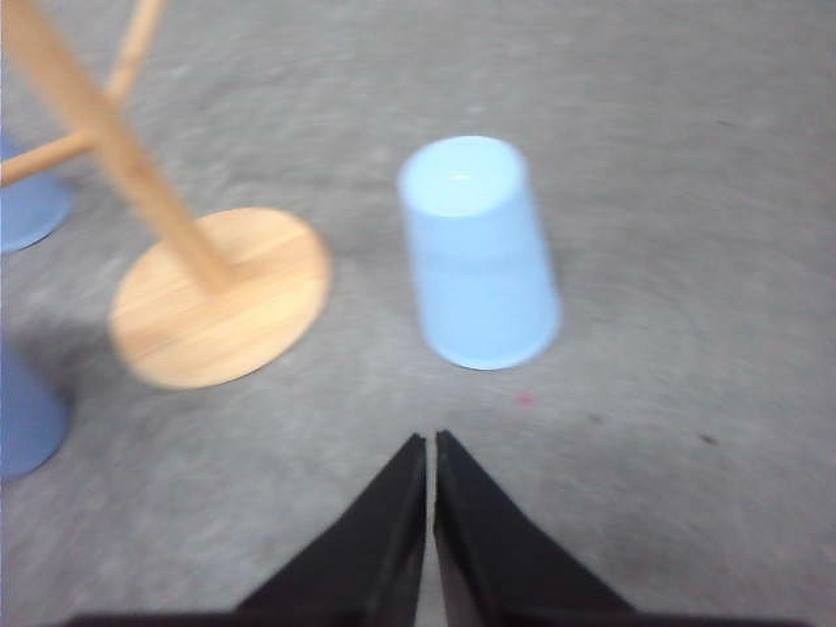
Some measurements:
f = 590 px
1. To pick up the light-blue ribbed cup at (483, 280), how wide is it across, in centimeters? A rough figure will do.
7 centimeters
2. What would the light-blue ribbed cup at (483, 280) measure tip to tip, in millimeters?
126 millimeters
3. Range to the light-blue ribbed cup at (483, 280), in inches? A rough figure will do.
11 inches
